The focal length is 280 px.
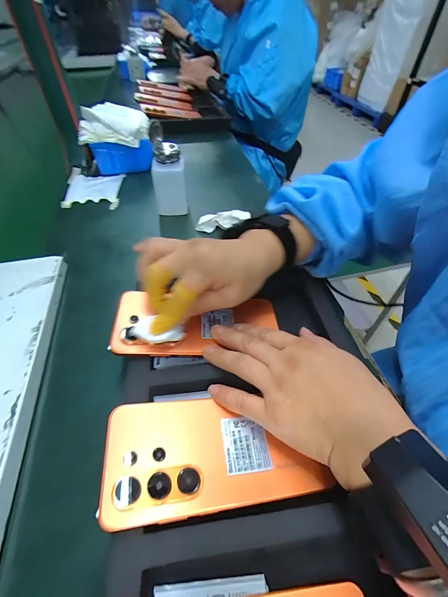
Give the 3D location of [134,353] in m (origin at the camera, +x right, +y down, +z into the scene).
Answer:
(-0.082, 0.051, 0.255)

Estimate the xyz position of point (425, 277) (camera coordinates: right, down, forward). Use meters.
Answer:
(0.183, -0.019, 0.251)

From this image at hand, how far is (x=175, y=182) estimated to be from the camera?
1.432 feet

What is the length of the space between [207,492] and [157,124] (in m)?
0.44

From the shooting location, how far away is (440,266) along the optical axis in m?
0.24

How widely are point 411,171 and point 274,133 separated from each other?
892 mm

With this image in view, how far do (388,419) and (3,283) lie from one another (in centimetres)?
41.5

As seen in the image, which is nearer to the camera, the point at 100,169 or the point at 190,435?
the point at 190,435

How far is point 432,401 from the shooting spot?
206 millimetres

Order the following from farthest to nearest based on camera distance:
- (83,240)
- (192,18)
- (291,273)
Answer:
1. (192,18)
2. (83,240)
3. (291,273)

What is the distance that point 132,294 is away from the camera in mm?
297

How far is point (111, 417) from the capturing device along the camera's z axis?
213 mm

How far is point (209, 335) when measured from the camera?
0.28 metres

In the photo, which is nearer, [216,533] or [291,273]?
[216,533]

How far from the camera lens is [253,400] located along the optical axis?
21.4cm

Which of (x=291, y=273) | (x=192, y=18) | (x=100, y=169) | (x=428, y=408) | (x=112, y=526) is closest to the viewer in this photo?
(x=112, y=526)

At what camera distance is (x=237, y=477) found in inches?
7.83

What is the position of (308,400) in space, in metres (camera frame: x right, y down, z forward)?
(0.058, 0.071, 0.192)

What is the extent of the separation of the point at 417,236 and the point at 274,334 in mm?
147

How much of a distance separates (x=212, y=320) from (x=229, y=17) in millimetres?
1156

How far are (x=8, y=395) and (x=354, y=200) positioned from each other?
0.39 metres

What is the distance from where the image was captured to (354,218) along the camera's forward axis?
0.30 m

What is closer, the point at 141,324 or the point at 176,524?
the point at 176,524
